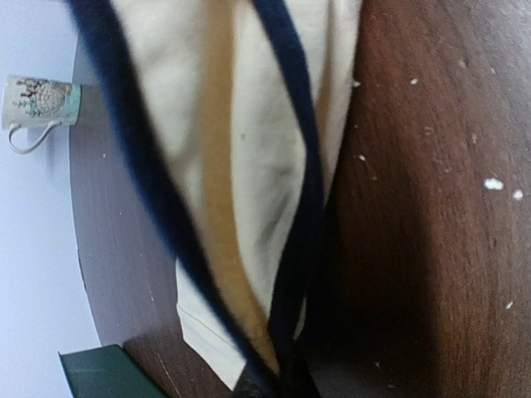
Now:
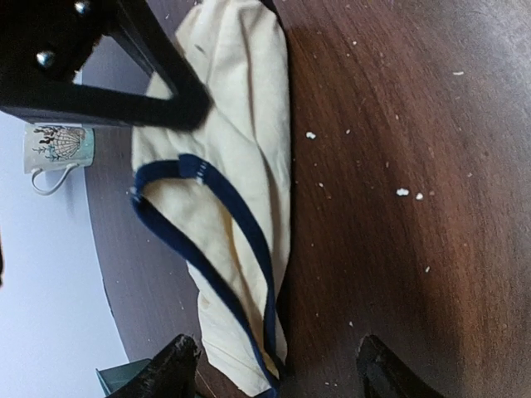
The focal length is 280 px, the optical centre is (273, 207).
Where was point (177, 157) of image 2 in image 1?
moved
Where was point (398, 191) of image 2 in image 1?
[487, 183]
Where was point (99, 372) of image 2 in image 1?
[60, 357]
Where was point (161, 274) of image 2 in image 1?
[131, 254]
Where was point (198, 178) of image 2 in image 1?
moved
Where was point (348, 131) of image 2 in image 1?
[414, 81]
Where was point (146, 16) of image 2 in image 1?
moved
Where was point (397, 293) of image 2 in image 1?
[456, 334]
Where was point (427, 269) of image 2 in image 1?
[509, 305]
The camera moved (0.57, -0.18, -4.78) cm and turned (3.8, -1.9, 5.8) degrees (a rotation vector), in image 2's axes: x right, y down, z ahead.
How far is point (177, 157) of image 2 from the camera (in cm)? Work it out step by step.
Same point in image 1: it moved, so can't triangulate
Estimated depth ≈ 9.9 cm
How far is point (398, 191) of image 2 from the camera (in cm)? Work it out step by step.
Same point in image 1: (487, 183)
Lens distortion: too large to triangulate
Estimated depth ≈ 10.2 cm
